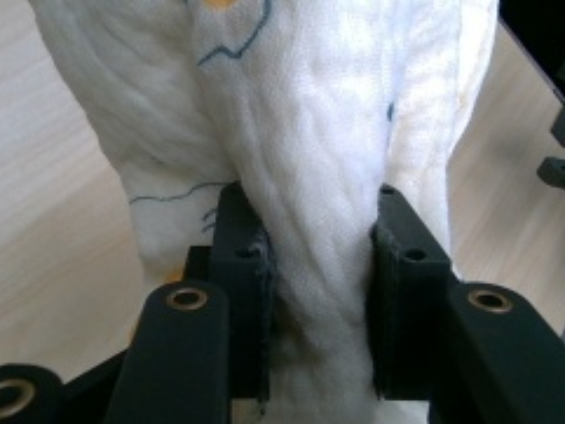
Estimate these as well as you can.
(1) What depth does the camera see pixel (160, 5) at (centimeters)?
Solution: About 8.2 cm.
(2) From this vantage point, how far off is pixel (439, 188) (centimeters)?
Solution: About 11.3 cm.
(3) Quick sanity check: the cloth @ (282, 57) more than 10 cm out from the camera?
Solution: No.
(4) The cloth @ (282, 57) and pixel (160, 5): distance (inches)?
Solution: About 0.9 in.
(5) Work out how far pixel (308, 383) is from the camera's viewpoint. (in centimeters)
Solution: About 9.1 cm.
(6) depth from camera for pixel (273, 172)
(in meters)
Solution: About 0.083 m.
